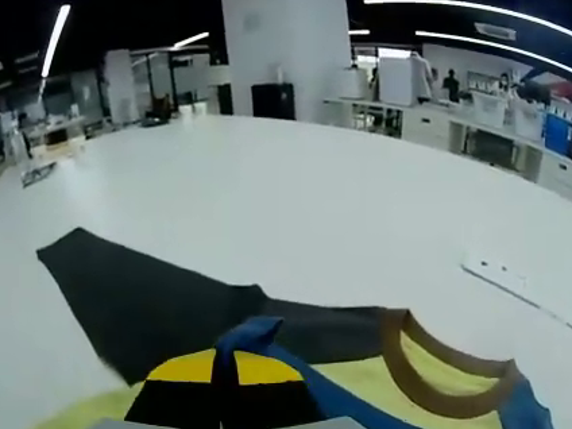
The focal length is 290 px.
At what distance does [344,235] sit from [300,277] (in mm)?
102

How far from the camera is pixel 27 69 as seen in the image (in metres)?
3.649

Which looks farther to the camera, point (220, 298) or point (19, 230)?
point (19, 230)

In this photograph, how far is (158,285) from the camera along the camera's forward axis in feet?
0.872

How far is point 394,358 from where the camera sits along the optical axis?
19.1 cm

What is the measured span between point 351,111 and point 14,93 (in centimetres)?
662.9

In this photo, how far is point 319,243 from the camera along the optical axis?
34.5 cm

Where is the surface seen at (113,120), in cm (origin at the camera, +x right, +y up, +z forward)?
(-364.7, 213.5, 518.5)

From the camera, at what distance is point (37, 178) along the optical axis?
0.649 meters

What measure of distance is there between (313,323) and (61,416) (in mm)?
218

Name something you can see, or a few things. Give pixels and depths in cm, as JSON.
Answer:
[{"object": "table", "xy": [340, 200], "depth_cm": 45.7}, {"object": "dark strip", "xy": [166, 302], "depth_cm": 24.4}, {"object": "brown collar", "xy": [449, 374], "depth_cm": 17.2}]

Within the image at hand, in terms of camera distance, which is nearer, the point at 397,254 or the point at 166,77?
the point at 397,254

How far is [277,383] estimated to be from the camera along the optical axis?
0.262ft

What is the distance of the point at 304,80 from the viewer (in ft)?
8.361

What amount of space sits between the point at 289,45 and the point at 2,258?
2801 millimetres

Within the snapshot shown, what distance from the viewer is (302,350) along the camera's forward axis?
203 millimetres

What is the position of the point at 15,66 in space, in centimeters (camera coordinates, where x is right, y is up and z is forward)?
(-552.2, 341.9, 340.6)

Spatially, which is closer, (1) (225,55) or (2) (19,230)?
(2) (19,230)
